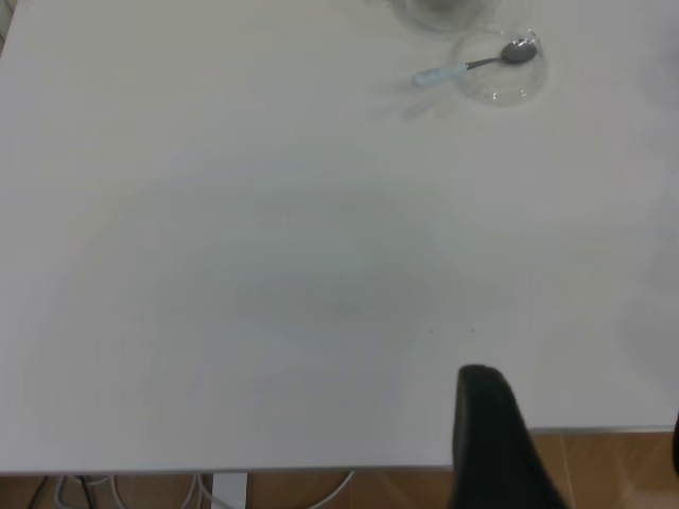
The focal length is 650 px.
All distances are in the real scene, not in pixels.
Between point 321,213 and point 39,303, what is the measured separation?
228mm

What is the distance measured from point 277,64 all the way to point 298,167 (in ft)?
0.378

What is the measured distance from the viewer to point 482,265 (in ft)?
1.689

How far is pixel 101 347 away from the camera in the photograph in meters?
0.485

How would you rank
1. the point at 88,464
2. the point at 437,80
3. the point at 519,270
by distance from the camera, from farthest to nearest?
the point at 437,80 → the point at 519,270 → the point at 88,464

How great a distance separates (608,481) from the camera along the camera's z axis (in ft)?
4.595

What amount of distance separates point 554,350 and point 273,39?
0.379m

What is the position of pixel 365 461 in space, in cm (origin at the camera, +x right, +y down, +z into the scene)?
(1.3, 13.8, 45.1)

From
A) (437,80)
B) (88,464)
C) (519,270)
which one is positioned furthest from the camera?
(437,80)

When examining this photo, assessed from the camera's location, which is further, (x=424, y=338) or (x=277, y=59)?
(x=277, y=59)

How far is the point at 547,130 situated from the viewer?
571 millimetres

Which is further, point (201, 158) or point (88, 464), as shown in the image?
point (201, 158)

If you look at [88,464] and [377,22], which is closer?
[88,464]

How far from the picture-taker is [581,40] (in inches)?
24.29

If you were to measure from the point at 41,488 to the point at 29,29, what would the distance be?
1164 mm

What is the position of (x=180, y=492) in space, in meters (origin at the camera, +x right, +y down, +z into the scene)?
(-0.360, 0.502, 1.423)

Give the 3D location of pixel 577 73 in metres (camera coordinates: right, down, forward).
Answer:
(0.211, -0.173, 0.599)

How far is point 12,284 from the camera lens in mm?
506

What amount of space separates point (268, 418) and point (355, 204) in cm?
18.8

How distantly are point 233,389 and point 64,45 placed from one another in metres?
0.373

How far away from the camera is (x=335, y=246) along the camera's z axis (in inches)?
20.56

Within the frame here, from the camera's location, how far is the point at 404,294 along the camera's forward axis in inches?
19.84

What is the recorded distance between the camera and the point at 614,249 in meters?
0.521
